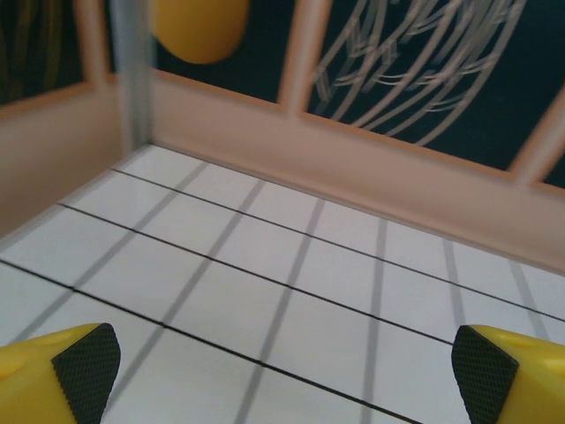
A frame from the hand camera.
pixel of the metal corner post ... (132, 71)
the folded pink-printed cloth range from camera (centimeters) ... Not in frame.
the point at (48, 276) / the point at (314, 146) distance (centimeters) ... 39
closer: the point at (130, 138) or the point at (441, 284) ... point at (441, 284)
